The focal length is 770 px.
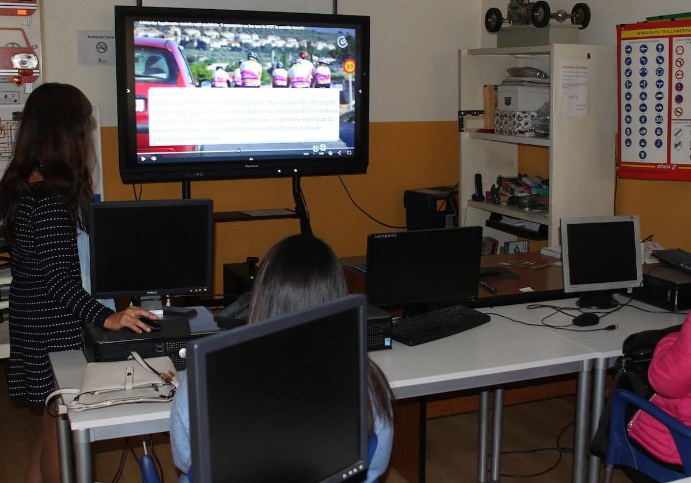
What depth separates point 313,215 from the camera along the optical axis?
4.97 meters

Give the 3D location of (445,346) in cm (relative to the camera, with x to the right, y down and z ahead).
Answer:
(34, 36, 261)

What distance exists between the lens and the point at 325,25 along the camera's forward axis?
4473 mm

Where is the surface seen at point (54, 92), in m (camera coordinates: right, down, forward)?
(-0.91, -0.47, 2.42)

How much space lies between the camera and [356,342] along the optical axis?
140cm

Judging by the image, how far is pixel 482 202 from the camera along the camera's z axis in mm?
4805

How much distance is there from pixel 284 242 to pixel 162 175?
9.24ft

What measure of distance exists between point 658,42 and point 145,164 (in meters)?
2.70

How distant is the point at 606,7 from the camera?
14.1 feet

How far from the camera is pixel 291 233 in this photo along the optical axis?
4895mm

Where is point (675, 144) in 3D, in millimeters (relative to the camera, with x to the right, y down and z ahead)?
(1600, -470, 3732)

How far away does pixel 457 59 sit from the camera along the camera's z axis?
5270 mm

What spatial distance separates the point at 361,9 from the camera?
16.1 ft

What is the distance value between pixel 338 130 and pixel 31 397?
2.64m

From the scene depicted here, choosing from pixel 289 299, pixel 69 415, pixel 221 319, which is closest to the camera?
pixel 289 299

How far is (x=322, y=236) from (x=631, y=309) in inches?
92.1

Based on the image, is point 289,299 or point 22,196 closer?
point 289,299

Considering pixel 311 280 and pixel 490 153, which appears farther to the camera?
pixel 490 153

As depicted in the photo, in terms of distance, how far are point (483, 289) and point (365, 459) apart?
190 cm

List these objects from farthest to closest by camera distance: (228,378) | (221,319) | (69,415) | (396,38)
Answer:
(396,38)
(221,319)
(69,415)
(228,378)

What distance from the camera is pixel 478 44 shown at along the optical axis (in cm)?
537

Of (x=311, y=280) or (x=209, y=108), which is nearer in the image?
(x=311, y=280)

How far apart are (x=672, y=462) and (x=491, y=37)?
12.3ft
